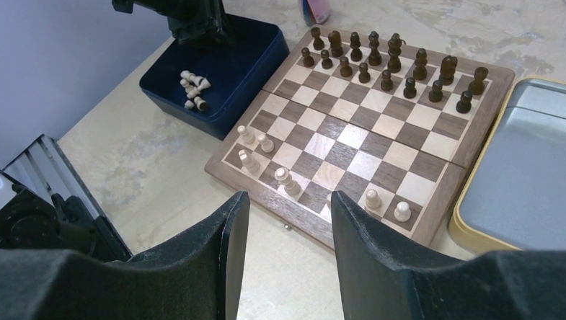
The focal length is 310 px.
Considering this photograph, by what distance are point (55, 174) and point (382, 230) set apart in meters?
0.62

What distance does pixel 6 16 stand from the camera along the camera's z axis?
492mm

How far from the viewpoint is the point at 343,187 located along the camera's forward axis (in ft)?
1.16

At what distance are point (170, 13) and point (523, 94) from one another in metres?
0.45

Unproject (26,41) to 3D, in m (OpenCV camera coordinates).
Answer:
(-0.420, -0.194, 0.523)

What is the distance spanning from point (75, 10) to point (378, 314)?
2.213ft

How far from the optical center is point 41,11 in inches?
20.34

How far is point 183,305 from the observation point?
61 millimetres

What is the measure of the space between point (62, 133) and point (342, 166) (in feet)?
1.91

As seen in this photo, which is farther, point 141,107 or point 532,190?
point 141,107

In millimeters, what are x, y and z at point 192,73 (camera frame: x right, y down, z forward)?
(-155, -147, 543)

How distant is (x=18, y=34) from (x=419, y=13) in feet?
2.08

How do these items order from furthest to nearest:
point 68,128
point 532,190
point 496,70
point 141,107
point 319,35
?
point 68,128 > point 141,107 > point 319,35 > point 496,70 > point 532,190

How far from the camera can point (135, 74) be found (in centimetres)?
62.5

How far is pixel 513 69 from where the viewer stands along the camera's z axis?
383mm

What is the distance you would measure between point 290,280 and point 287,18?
44.2cm

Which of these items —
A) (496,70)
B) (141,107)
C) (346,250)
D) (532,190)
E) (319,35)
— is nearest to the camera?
(346,250)

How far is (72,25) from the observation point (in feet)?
1.82

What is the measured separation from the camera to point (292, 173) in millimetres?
382

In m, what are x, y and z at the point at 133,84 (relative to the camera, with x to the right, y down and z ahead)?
(-0.289, -0.145, 0.612)

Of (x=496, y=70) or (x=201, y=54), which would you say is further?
(x=201, y=54)

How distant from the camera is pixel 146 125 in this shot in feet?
1.78

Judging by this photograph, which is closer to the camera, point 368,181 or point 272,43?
point 368,181
